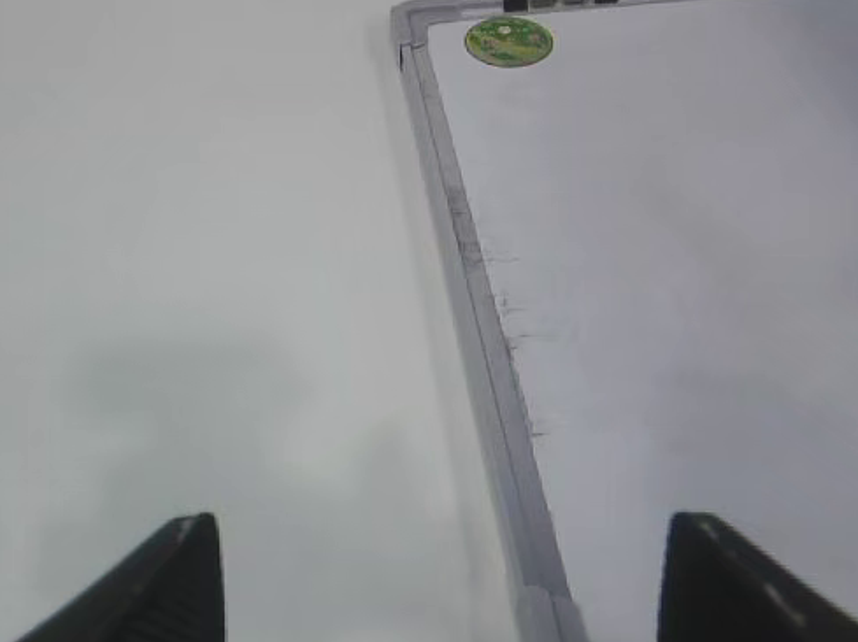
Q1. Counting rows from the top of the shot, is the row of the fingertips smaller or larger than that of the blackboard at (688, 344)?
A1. Larger

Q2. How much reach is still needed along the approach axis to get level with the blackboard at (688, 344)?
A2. Approximately 0.264m

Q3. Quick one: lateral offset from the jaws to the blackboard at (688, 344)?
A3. 0.115m to the right

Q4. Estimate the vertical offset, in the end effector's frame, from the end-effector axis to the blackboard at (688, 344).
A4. 0.065m down

